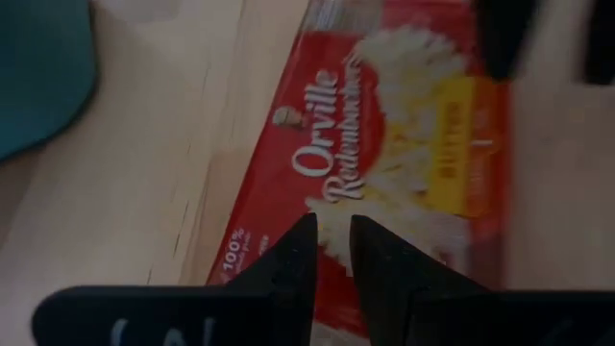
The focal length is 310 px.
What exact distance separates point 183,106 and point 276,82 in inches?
2.15

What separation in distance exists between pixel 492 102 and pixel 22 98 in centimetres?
22.1

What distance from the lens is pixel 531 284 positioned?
111mm

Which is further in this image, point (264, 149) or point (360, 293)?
point (264, 149)

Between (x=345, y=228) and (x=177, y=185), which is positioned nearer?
(x=345, y=228)

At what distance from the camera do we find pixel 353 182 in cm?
11.1

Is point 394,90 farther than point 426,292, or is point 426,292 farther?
point 394,90

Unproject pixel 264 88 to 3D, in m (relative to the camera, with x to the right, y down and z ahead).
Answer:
(-0.024, -0.047, 0.169)

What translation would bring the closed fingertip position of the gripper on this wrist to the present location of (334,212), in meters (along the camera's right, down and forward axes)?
(-0.001, -0.006, -0.002)

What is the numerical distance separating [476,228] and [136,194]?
15.4cm

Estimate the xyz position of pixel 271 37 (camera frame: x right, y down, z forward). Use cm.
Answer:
(-2.3, -8.1, 18.3)

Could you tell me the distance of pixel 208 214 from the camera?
14.6 centimetres

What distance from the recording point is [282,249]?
0.08 m

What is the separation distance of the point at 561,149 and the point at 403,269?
0.359 feet

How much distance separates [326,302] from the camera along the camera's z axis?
0.322 ft

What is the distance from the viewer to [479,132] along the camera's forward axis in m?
0.11

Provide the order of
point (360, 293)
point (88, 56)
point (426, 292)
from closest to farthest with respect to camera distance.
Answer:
point (426, 292)
point (360, 293)
point (88, 56)

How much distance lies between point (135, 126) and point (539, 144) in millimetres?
201

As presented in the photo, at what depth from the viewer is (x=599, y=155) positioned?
0.12 metres

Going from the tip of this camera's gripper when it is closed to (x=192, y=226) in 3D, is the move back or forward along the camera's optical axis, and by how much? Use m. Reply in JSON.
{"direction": "forward", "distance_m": 0.035}

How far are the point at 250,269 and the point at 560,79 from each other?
160mm

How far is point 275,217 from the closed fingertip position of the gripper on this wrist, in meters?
0.02

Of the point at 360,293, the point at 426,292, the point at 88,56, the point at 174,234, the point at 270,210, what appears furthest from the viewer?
the point at 88,56

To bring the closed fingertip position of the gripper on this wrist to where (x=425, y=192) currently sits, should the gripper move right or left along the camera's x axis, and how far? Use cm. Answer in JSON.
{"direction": "right", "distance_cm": 3.0}

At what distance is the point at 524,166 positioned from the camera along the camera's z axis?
129mm

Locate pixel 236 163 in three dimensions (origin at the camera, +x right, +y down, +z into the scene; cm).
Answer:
(-3.6, -0.6, 15.4)

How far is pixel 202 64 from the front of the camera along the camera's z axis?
0.18 meters
